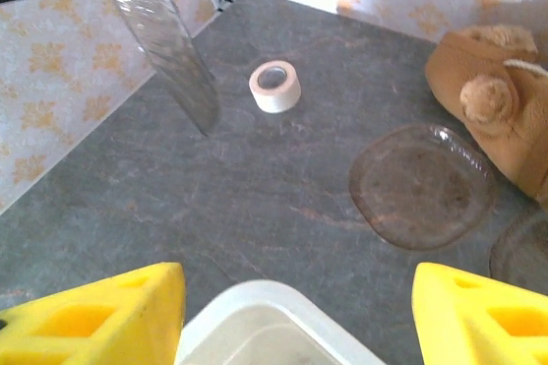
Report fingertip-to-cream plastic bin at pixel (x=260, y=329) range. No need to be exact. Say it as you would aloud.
Seven inches

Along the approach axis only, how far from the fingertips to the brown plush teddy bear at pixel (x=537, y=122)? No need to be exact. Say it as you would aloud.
Ten inches

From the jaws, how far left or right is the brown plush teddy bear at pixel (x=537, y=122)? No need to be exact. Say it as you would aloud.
Eight inches to the right

